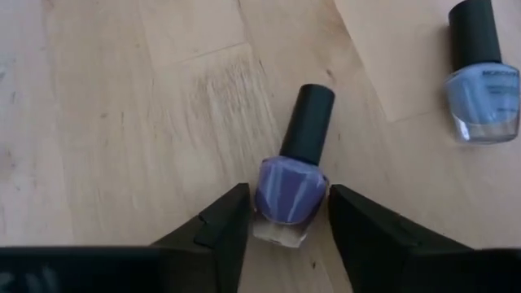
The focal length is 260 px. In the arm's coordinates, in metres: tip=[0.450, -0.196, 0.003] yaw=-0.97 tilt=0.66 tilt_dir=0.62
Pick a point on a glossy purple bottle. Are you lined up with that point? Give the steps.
Glossy purple bottle: at (290, 191)
Going straight down, the gripper lands at: (288, 192)
Gap right in the picture ≈ -0.001 m
Gap up in the picture ≈ -0.003 m
Picture right, in the arm's axes = (cos(yaw), sin(yaw)) = (cos(-0.97), sin(-0.97)) = (0.565, -0.825)
Picture up, in the arm's axes = (-sin(yaw), cos(yaw)) = (0.825, 0.565)
Move = gap right × picture right + gap up × picture up = -0.001 × (0.565, -0.825) + (-0.003) × (0.825, 0.565) = (-0.003, -0.001) m
New position = tip + move = (0.450, -0.196) + (-0.003, -0.001) = (0.447, -0.197) m
Distance to move = √((-0.003)² + (-0.001)²) = 0.003 m
Lined up (within 0.02 m)? 0.003 < 0.02, so yes
